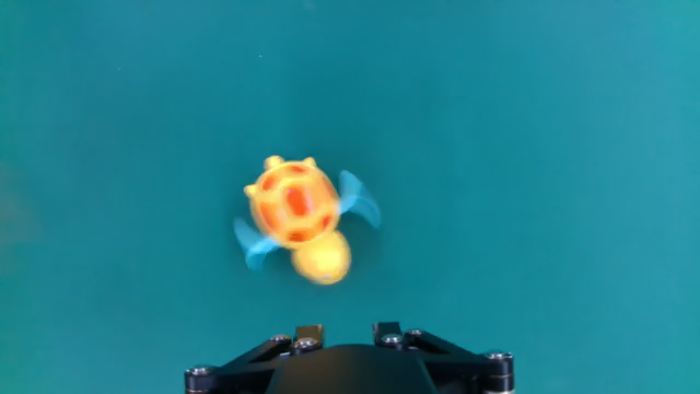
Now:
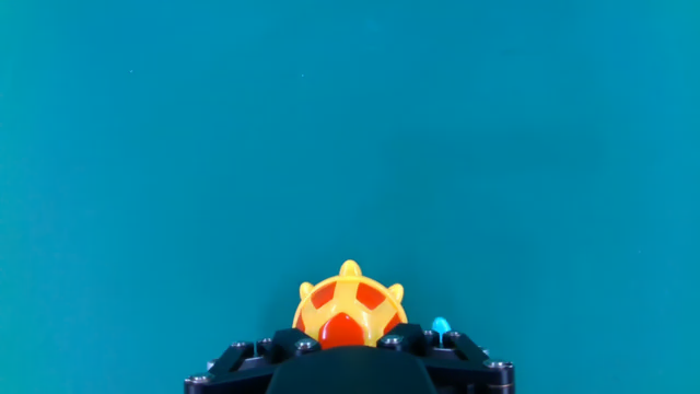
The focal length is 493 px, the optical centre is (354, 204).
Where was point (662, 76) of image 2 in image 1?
[541, 39]
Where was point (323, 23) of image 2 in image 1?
out of view
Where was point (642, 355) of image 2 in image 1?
[501, 247]
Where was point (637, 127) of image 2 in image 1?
[517, 84]
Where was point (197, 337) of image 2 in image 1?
[207, 251]
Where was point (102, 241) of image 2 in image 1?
[120, 185]
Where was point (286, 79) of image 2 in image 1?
[246, 42]
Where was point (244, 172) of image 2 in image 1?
[223, 126]
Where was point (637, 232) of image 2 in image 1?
[507, 166]
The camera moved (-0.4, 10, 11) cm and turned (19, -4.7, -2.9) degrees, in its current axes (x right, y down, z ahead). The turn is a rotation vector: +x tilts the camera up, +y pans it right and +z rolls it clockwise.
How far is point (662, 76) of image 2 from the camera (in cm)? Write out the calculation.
Same point in image 1: (541, 39)
Lens distortion: small
With the camera's turn undone = (541, 39) rotated by (-19, 4.7, 2.9) degrees = (582, 216)
Shift in y = 216 − 76 = 140 px
Pixels from centre = 216 − 204 = 12 px
Depth = (focal length × move down − pixels from centre × move ahead) / shift = (493 × 10 − 12 × 11) / 140 = (4930 − 132) / 140 = 4798 / 140 = 34.3 cm
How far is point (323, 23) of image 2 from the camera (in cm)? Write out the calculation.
Same point in image 1: out of view, so can't triangulate
Depth by eye ≈ 38.7 cm
